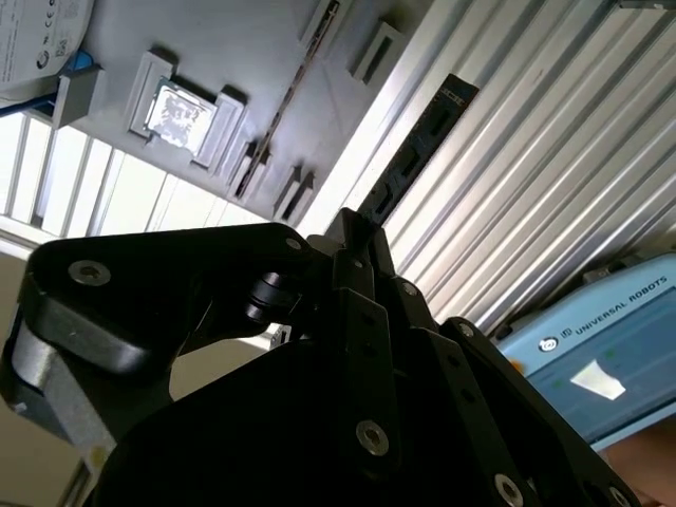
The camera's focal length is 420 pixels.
[request] nearer the camera? the spot at pixel (322, 146) or the spot at pixel (440, 279)
[reply] spot at pixel (322, 146)
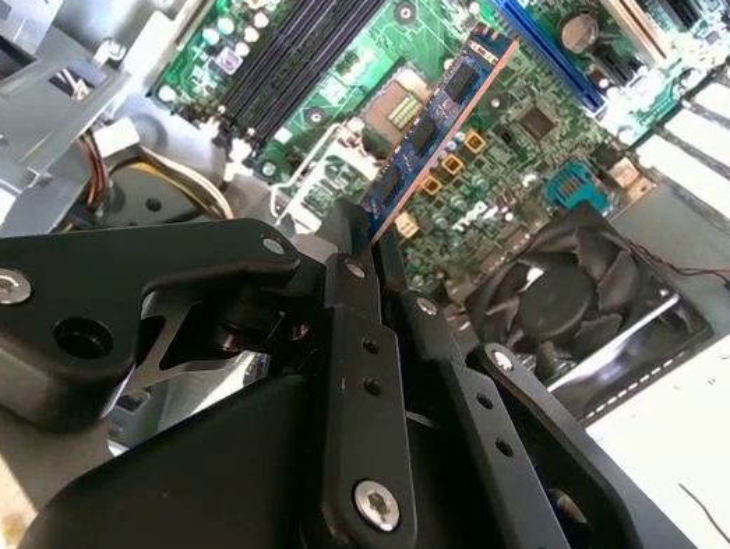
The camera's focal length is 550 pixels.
[request] nearer the camera? the spot at pixel (288, 436) or the spot at pixel (365, 123)
[reply] spot at pixel (288, 436)
